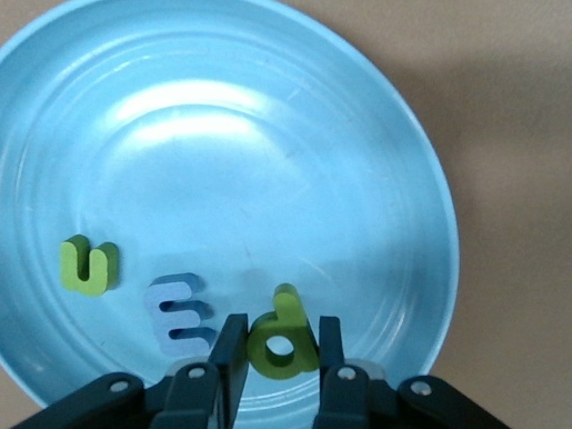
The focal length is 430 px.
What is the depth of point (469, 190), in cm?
16.7
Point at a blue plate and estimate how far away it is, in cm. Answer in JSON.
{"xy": [183, 122], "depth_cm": 17.0}
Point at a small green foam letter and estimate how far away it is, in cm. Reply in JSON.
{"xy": [89, 271], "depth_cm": 18.9}
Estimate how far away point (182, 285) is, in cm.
18.0
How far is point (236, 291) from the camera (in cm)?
18.6
